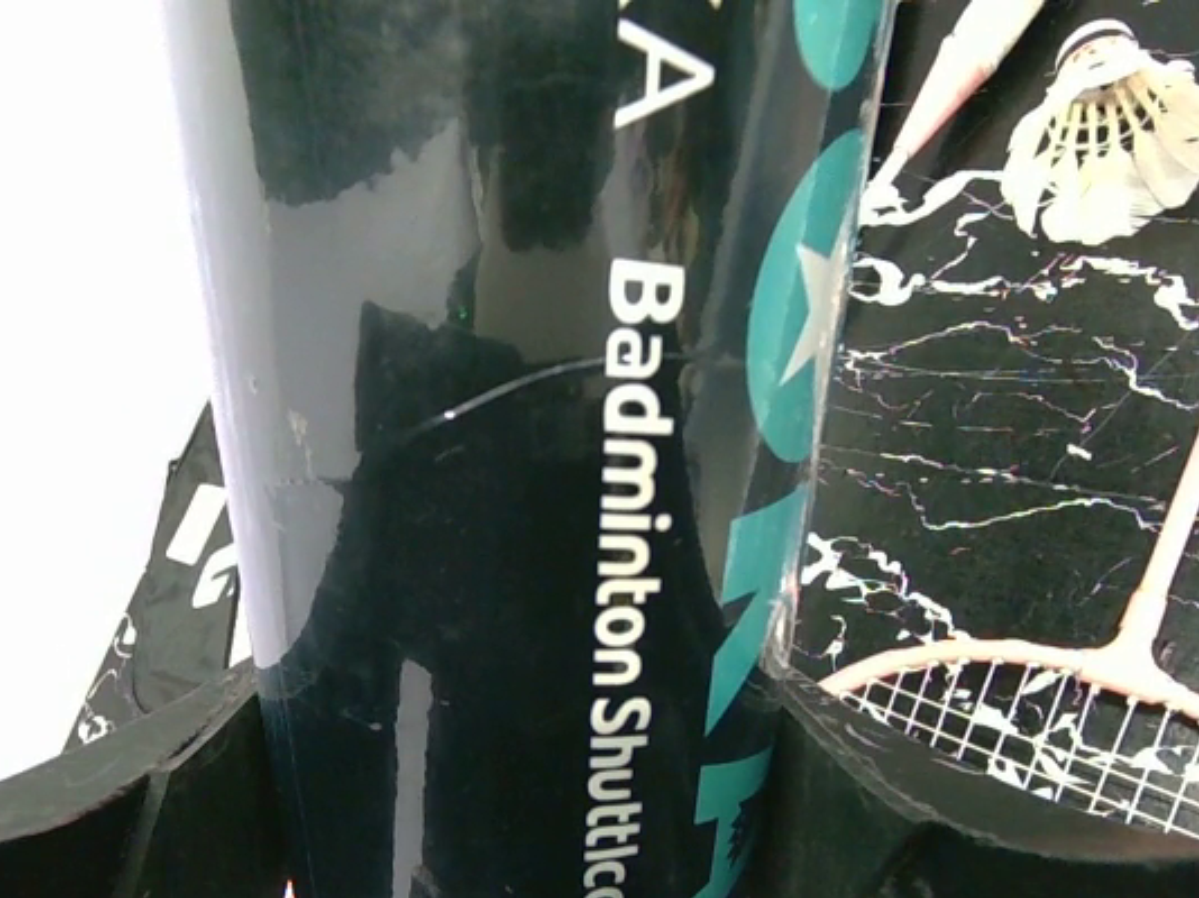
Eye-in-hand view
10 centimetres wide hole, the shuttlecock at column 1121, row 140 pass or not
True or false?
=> True
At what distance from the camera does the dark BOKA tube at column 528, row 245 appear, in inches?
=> 3 inches
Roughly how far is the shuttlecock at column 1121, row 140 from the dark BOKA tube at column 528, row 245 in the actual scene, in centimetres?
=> 36 centimetres
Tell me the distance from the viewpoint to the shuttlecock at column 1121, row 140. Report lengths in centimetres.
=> 32 centimetres
